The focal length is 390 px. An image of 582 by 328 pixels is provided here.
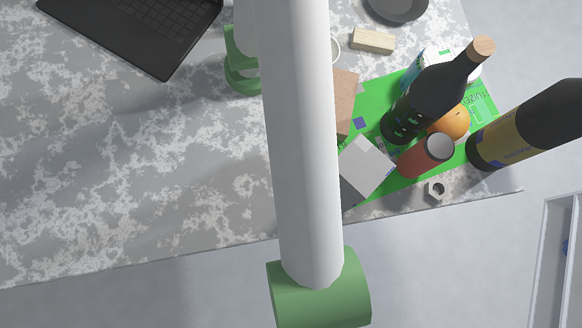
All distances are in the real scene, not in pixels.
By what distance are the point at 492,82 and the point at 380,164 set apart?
4.915 ft

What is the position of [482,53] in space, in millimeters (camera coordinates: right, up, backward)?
(241, 139, -491)

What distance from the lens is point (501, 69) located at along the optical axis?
70.88 inches

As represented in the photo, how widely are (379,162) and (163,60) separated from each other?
18.45 inches

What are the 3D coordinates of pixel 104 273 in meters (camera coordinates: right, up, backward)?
(-0.672, -0.395, -1.407)

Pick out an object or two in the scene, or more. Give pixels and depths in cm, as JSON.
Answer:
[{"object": "box", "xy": [360, 171], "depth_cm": 55.2}, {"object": "nut", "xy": [441, 187], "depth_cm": 75.0}, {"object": "bottle", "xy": [433, 93], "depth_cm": 58.3}, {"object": "can", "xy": [425, 155], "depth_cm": 63.9}]

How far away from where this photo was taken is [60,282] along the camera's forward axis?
4.543 ft

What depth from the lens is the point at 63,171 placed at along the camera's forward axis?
696mm

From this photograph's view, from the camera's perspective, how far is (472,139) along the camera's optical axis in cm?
76.5

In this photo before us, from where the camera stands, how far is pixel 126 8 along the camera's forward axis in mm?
778

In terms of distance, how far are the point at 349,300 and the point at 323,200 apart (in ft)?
0.32

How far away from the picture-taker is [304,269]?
342 mm

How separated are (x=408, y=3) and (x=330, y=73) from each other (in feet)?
2.16

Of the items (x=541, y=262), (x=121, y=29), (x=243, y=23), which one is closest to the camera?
(x=243, y=23)

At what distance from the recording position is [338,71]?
0.76 metres

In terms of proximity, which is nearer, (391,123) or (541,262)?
(391,123)

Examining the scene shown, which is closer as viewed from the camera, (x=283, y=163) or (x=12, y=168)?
(x=283, y=163)

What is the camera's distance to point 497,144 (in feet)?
2.26
